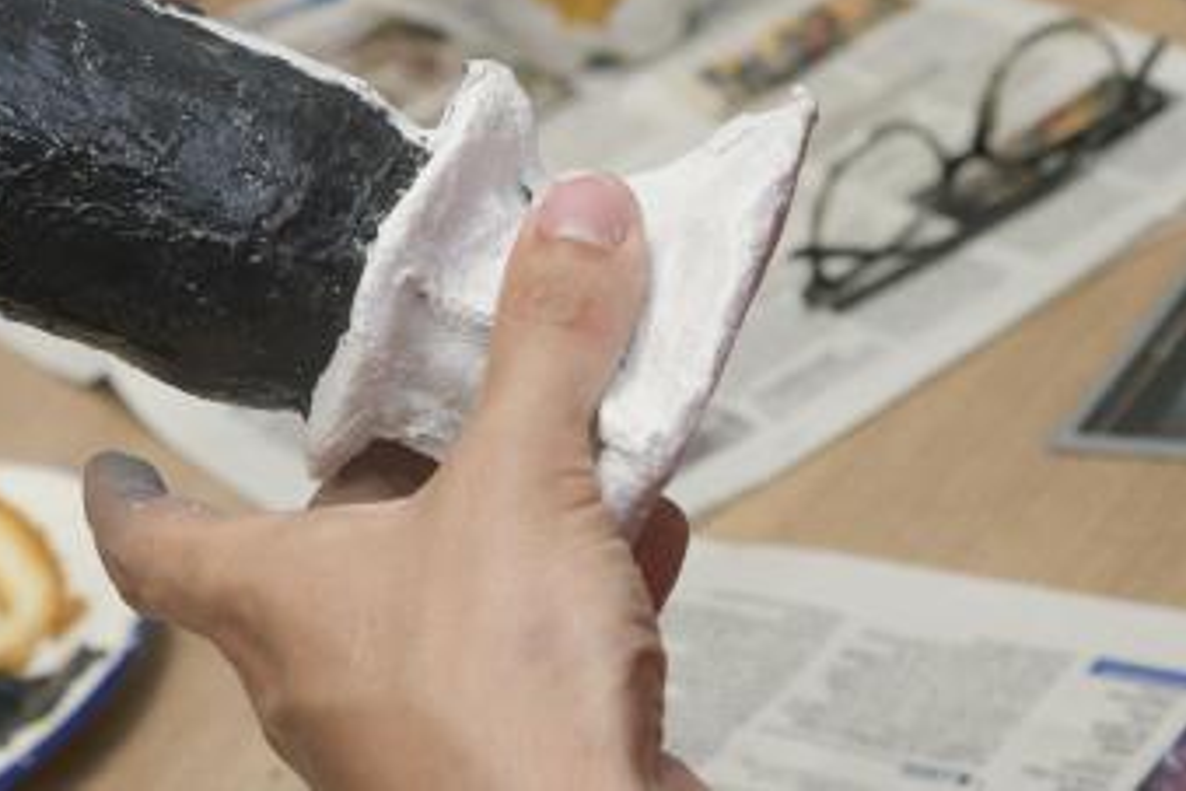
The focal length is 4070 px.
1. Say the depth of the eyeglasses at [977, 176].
42.7 in.
